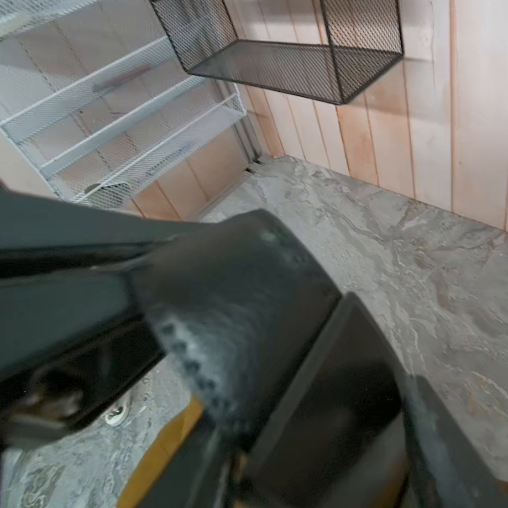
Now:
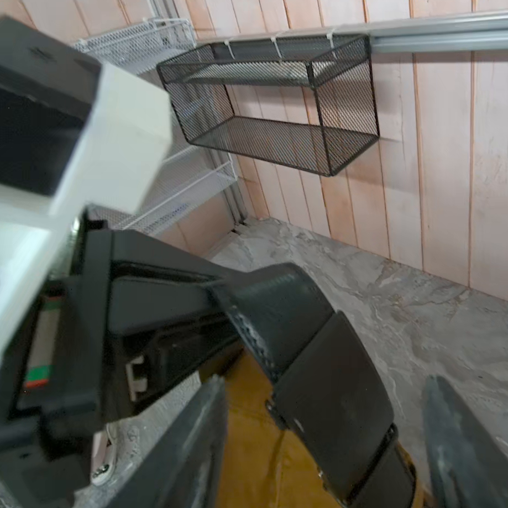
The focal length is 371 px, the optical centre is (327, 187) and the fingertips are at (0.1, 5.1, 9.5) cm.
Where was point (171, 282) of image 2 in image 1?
[53, 275]
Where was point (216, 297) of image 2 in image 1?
[135, 290]
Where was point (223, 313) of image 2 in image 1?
[144, 317]
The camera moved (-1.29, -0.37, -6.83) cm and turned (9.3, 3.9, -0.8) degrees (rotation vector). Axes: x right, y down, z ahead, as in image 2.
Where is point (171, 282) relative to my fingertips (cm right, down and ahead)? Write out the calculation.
Match in image 1: (53, 275)
Lens distortion: small
With the camera's turn undone = (53, 275) rotated by (-9.3, -3.9, 0.8) degrees = (-7, 344)
Shift in x = -7 - 171 = -178 px
Pixels from centre = -7 - 327 = -334 px
Depth = (focal length * move right - pixels from centre * move ahead) / shift = (371 * (-1.29) - (-334) * (-6.83)) / (-178) = (-478.59 - 2281.22) / (-178) = -2759.81 / (-178) = 15.5 cm
Right of the camera ≈ -6.5 cm
Down from the camera ≈ 3.7 cm
Offset = (right, down, depth) - fingertips = (-6.5, 3.7, 15.5) - (0.1, 5.1, 9.5) = (-6.6, -1.4, 6.0) cm
Between the fingers? no
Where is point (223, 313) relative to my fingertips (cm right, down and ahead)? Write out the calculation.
Match in image 1: (144, 317)
Lens distortion: small
With the camera's turn undone = (144, 317) rotated by (-9.3, -3.9, 0.8) degrees = (93, 393)
Shift in x = 93 - 223 = -130 px
Pixels from centre = 93 - 327 = -234 px
Depth = (focal length * move right - pixels from centre * move ahead) / shift = (371 * (-1.29) - (-234) * (-6.83)) / (-130) = (-478.59 - 1598.22) / (-130) = -2076.81 / (-130) = 16.0 cm
Right of the camera ≈ -4.5 cm
Down from the camera ≈ 5.1 cm
Offset = (right, down, depth) - fingertips = (-4.5, 5.1, 16.0) - (0.1, 5.1, 9.5) = (-4.6, 0.0, 6.5) cm
Between the fingers? no
